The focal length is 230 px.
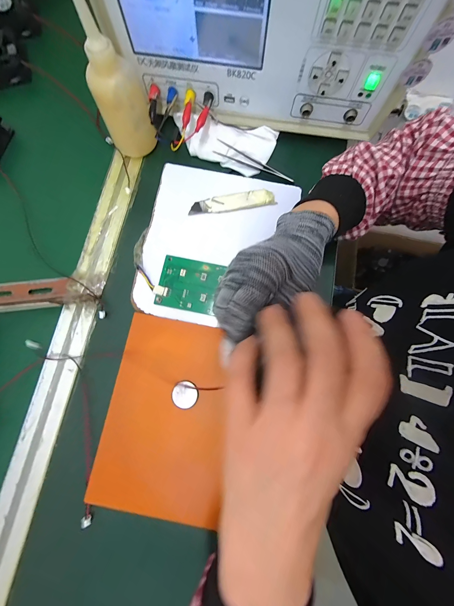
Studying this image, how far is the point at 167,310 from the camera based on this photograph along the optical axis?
288 millimetres

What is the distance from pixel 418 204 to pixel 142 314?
33.4 cm

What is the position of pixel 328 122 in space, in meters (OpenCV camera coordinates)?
(0.141, -0.252, 0.328)

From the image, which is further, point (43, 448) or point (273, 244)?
point (43, 448)

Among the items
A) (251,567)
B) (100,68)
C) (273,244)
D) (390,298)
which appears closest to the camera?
(251,567)

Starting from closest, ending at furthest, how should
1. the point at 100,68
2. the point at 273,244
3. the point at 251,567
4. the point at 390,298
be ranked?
1. the point at 251,567
2. the point at 273,244
3. the point at 390,298
4. the point at 100,68

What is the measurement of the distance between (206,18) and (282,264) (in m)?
0.286

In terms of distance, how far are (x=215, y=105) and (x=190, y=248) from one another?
213 mm

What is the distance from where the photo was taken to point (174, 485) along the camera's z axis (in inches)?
9.82

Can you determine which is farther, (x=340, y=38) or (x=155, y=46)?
(x=155, y=46)

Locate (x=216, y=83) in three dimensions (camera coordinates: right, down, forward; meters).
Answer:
(-0.013, -0.285, 0.305)

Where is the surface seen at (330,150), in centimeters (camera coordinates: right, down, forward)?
(15.3, -22.5, 34.6)

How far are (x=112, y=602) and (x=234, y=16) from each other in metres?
0.757

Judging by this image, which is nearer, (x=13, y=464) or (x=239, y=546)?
(x=239, y=546)

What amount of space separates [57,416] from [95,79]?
15.31 inches

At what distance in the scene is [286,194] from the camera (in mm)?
324

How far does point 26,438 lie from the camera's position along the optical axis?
271 mm

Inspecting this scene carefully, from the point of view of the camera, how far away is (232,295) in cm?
18.8

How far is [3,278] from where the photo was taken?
43.4cm

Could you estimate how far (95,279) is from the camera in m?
0.310

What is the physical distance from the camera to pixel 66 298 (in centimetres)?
30.3

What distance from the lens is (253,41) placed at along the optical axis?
0.850 ft

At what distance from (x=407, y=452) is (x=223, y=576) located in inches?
5.67
